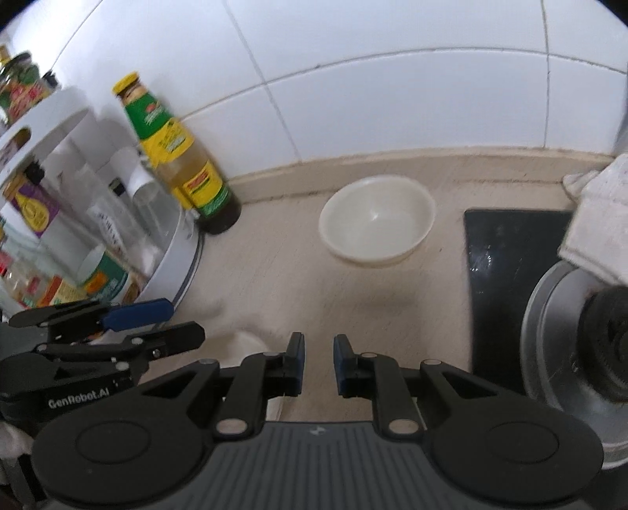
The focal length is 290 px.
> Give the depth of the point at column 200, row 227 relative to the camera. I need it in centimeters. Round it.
41 centimeters
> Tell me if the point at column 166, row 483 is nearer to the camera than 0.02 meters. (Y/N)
N
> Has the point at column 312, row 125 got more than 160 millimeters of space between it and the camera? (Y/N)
Y
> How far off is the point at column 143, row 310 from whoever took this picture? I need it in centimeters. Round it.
19 centimeters
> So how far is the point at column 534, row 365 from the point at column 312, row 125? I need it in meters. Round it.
0.34 meters
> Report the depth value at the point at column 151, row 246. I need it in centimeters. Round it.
35 centimeters
